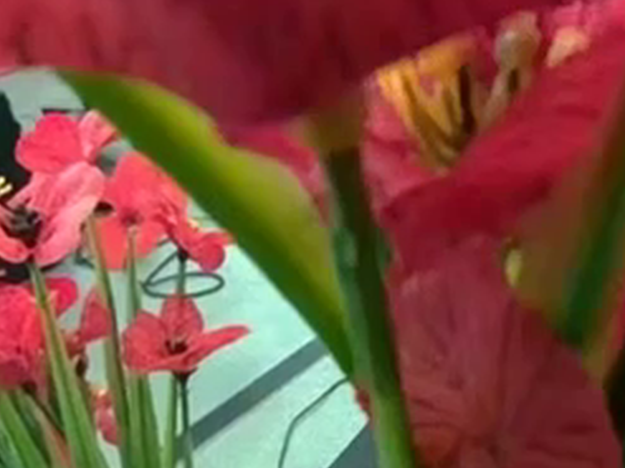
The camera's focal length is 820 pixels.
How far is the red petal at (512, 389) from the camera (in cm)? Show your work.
Actual span ≈ 1.4 cm
Edge pixels: (411, 411), (587, 374)
Span in pixels = sqrt((587 - 411)^2 + (411 - 374)^2) = 180 px
Depth = focal length * actual span / span in pixels = 820 * 1.4 / 180 = 6.4 cm
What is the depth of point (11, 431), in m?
0.183
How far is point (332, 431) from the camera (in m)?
1.809
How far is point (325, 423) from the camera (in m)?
1.837
